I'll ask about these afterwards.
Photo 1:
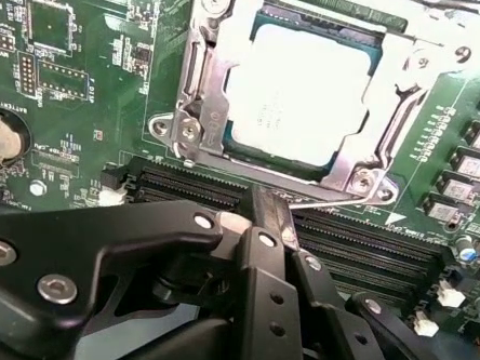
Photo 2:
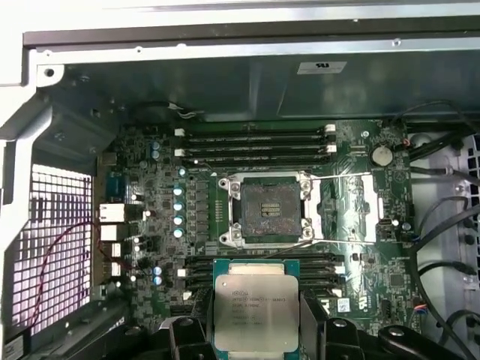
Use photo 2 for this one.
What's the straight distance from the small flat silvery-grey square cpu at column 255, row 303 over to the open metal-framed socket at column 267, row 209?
Around 15.3 cm
